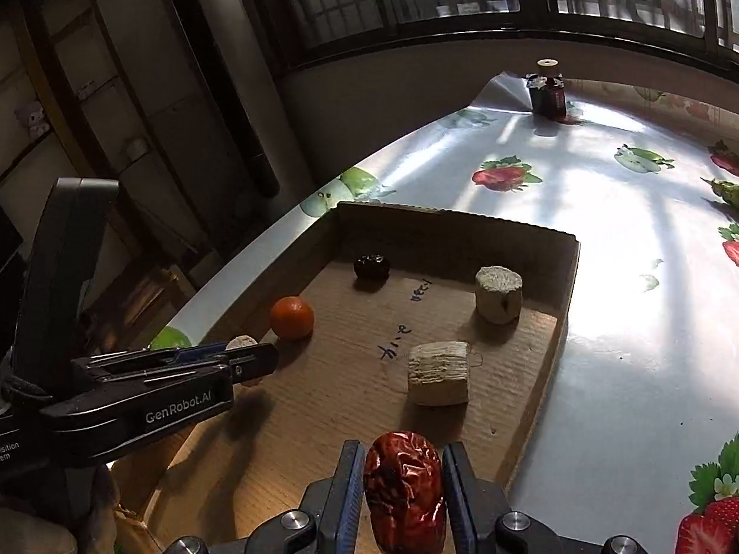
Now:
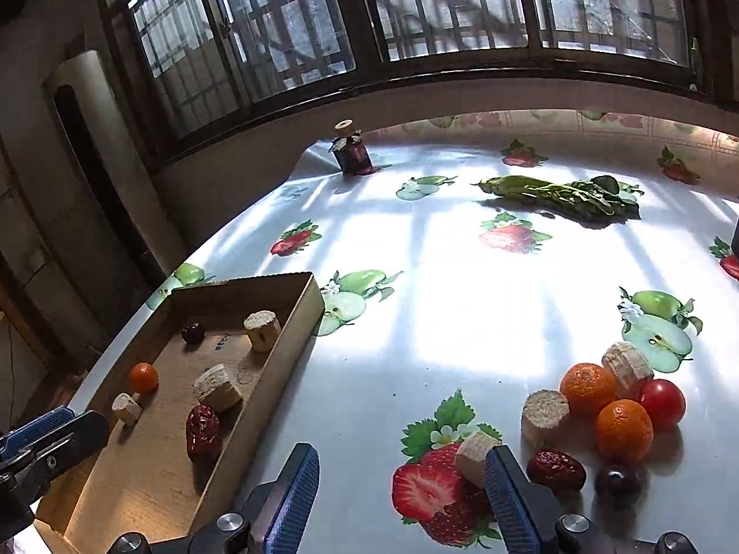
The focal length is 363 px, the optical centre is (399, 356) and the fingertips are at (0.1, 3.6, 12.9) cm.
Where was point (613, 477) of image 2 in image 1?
out of view
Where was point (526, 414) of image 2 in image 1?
out of view
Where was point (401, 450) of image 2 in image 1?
[689, 496]
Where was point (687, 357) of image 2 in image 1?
out of view
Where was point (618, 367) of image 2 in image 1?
out of view
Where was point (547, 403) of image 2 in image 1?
out of view
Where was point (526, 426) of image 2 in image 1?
out of view
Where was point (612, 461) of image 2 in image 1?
out of view
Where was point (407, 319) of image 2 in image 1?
[680, 325]
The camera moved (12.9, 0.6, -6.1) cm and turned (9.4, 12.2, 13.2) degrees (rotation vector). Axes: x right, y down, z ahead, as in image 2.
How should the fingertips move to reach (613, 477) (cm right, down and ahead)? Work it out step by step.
In image 1: out of view, so can't triangulate
Depth ≈ 14.7 cm
Right of the camera ≈ 10.4 cm
Down from the camera ≈ 5.9 cm
From the fingertips = (right, down, depth) − fingertips = (10.4, 5.9, 14.7) − (0.1, 3.6, 12.9) = (10.3, 2.3, 1.8) cm
Between the fingers? no
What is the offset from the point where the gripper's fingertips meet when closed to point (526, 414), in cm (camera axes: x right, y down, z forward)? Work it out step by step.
In image 1: out of view, so can't triangulate
Depth ≈ 18.5 cm
Right of the camera ≈ 6.8 cm
Down from the camera ≈ 3.1 cm
From the fingertips = (right, down, depth) − fingertips = (6.8, 3.1, 18.5) − (0.1, 3.6, 12.9) = (6.7, -0.5, 5.6) cm
Between the fingers? no
